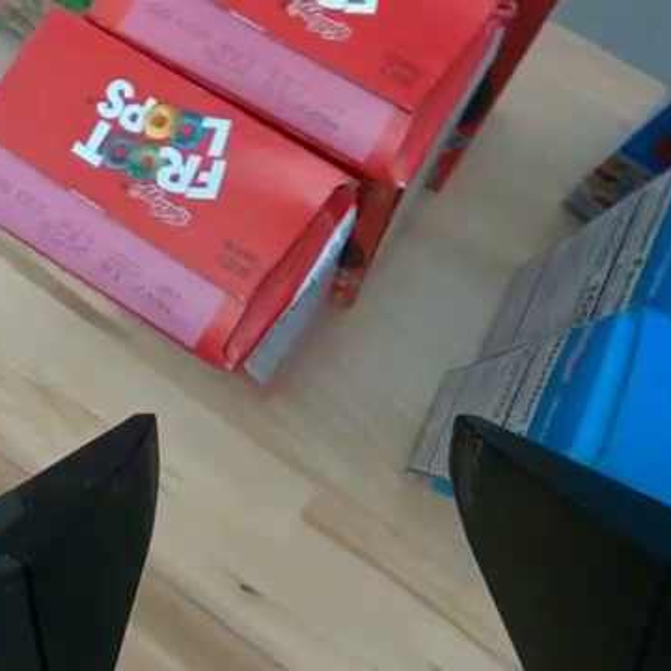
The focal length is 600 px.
Determine the vertical component, in the gripper camera image, of the red box located at (109, 161)'s offset from the gripper's pointing line. Reply in plain English. Nudge it 4.8 centimeters up.
The red box located at (109, 161) right of the gripper? Yes or no? No
Report the depth value at the red box located at (109, 161). Reply in plain English. I'd say 10.7 centimeters.
